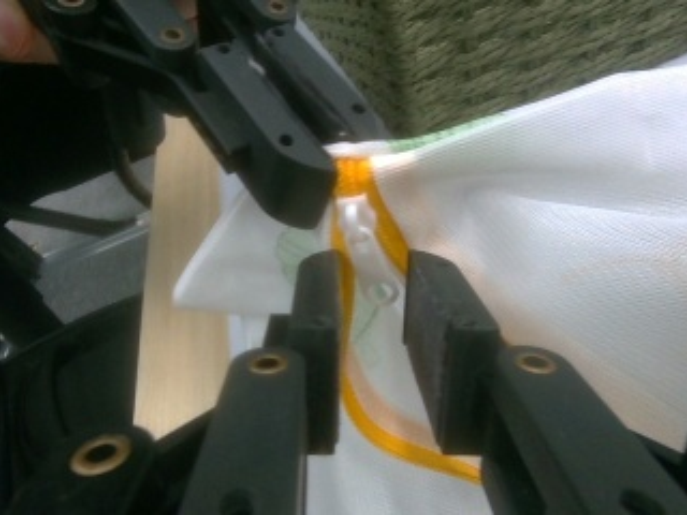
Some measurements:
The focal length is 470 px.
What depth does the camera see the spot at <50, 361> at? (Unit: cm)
34.0 centimeters
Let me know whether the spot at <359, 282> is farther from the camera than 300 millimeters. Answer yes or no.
no
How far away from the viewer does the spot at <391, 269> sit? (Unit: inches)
4.7 inches
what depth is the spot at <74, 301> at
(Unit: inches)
47.8 inches
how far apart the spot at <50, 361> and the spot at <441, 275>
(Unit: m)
0.352 meters
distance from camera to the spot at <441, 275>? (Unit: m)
0.091 meters
